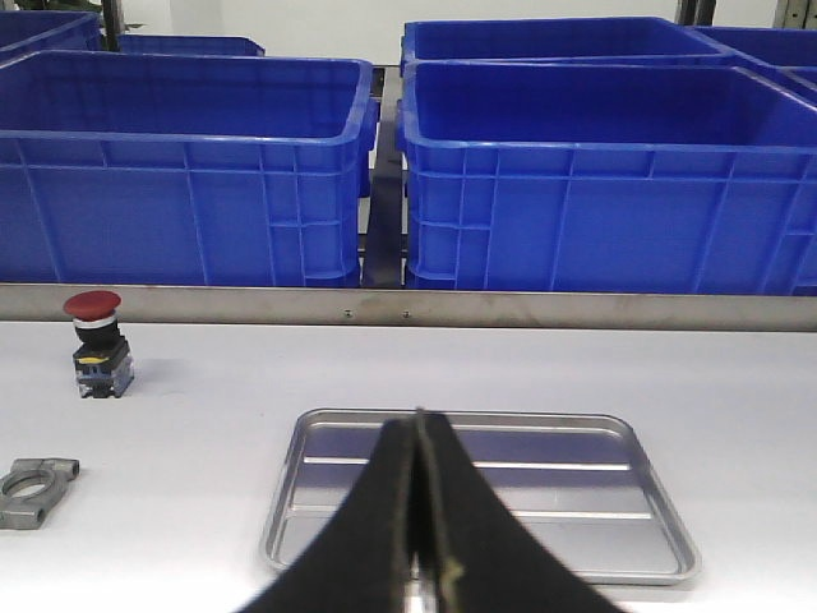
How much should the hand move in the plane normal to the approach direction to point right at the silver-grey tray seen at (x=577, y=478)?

The gripper should go 11 centimeters right and 18 centimeters down.

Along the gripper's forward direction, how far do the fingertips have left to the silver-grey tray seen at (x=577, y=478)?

Something like 24 centimeters.

